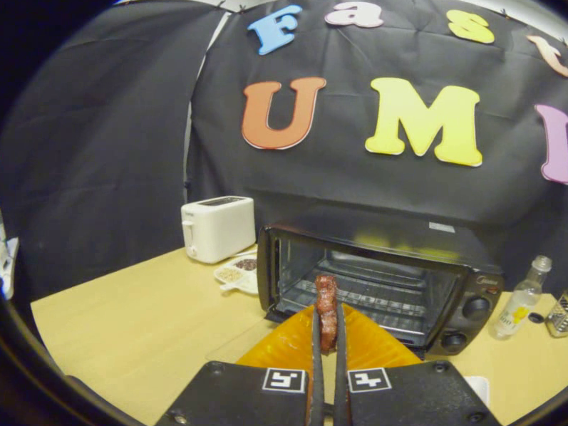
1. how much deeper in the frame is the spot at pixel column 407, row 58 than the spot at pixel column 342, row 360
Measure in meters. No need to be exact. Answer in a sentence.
I'd say 0.42 metres.
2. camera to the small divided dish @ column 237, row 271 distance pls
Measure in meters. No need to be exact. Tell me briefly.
Around 0.51 metres.
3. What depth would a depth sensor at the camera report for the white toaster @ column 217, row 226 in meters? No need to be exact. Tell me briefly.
0.56 metres or so.
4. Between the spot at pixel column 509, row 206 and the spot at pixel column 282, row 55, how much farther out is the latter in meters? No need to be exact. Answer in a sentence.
That's about 0.28 metres.
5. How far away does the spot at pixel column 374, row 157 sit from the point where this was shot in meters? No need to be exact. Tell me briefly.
Roughly 0.60 metres from the viewpoint.
